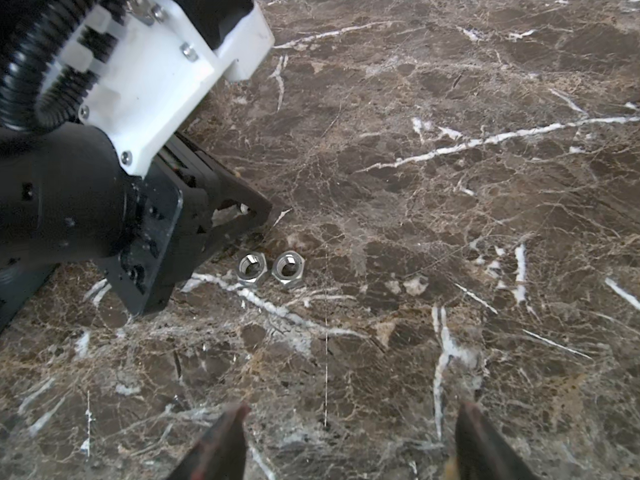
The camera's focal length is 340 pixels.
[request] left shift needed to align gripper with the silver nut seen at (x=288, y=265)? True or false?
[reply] True.
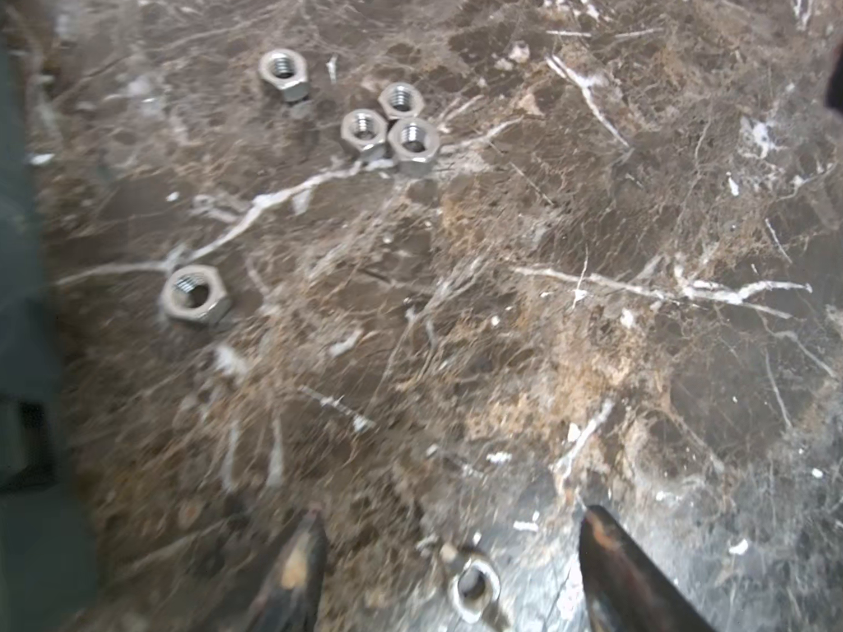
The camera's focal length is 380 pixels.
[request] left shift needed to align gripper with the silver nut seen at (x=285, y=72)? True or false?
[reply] True.
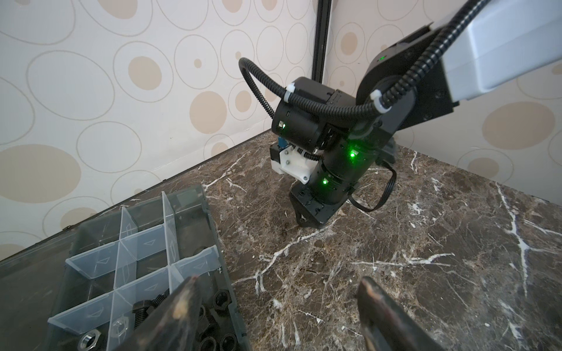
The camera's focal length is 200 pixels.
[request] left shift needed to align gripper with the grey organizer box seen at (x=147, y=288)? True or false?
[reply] True.
